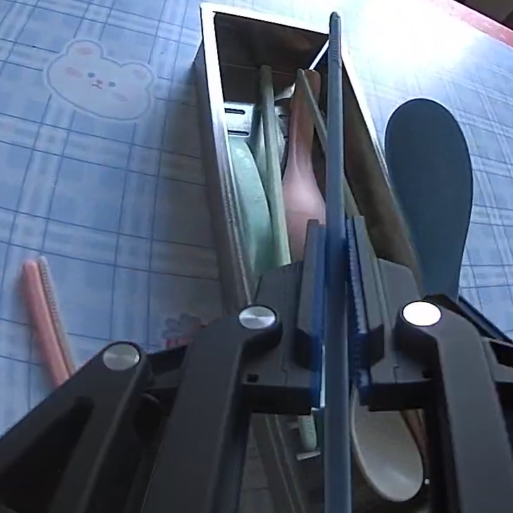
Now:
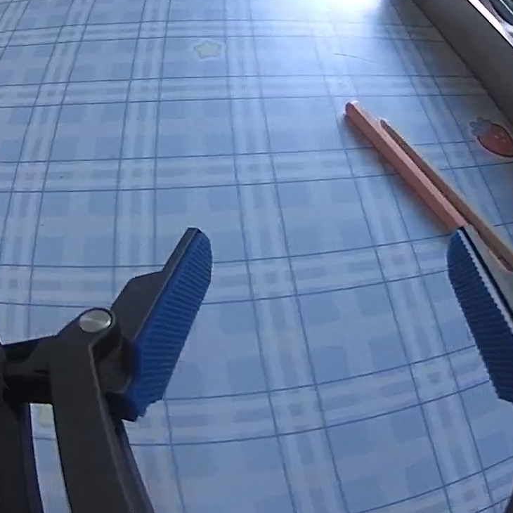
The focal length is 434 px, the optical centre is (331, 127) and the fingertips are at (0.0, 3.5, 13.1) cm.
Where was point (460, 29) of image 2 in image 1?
[212, 183]
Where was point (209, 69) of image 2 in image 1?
out of view
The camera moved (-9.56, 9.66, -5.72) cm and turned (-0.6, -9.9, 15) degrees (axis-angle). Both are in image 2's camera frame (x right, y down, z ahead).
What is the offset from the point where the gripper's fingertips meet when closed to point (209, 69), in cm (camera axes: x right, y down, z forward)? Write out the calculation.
Match in image 1: out of view, so can't triangulate
Estimated depth ≈ 22.0 cm
Right of the camera ≈ -6.4 cm
Down from the camera ≈ -3.0 cm
Offset = (right, down, depth) − fingertips = (-6.4, -3.0, 22.0) − (0.0, 3.5, 13.1) = (-6.4, -6.5, 8.9) cm
Between the fingers? no
